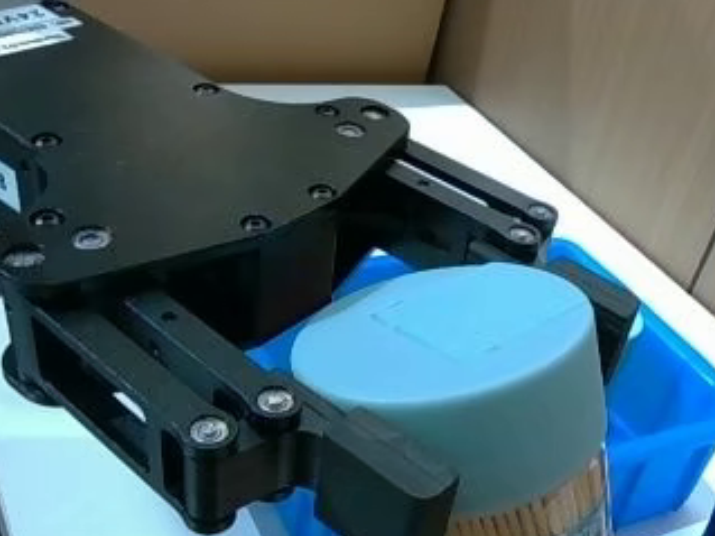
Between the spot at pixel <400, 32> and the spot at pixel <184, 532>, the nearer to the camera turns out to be the spot at pixel <184, 532>.
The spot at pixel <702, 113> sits 63.3 cm from the camera.
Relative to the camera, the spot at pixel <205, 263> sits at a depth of 14.7 cm.
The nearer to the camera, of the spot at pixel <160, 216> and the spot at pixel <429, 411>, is the spot at pixel <429, 411>.
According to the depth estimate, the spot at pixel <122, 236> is 14.4 cm from the camera.
